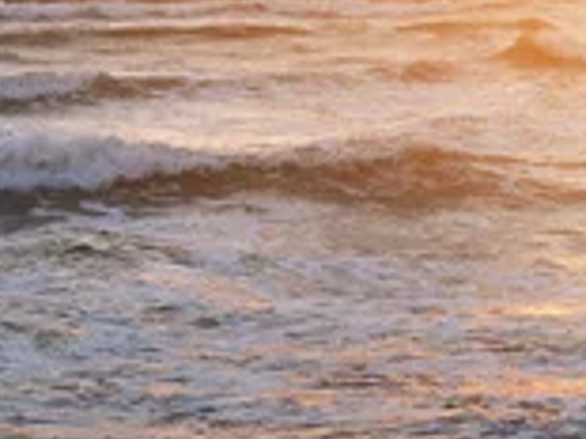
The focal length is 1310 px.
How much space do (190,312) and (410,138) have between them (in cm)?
699

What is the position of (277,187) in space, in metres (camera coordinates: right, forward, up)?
(-0.14, 13.99, 0.34)

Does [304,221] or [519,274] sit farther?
[304,221]

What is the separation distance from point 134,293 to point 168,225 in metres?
2.57

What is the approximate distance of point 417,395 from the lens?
7.13m

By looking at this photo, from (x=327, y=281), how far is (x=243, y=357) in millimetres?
2036

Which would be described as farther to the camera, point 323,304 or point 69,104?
point 69,104

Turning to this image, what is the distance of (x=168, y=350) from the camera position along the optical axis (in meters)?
8.29

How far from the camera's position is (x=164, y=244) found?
1154 cm

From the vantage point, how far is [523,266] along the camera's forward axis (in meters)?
10.1

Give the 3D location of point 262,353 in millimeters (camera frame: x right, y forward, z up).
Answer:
(-163, 8100, -804)

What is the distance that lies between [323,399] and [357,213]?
5.52 m

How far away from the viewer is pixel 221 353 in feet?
26.7

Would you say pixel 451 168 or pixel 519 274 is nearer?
pixel 519 274

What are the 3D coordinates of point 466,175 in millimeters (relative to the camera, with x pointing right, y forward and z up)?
(1861, 13929, 460)

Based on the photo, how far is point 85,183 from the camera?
14.5 metres

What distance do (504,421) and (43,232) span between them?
6.47 metres

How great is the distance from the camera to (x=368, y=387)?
7.32m

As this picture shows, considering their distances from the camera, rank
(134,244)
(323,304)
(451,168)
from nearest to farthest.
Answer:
(323,304), (134,244), (451,168)

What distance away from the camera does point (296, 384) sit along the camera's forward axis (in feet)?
24.5

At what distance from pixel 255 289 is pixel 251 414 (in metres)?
2.84

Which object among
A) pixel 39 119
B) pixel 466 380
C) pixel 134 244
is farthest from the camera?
pixel 39 119

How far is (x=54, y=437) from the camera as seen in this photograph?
684 cm
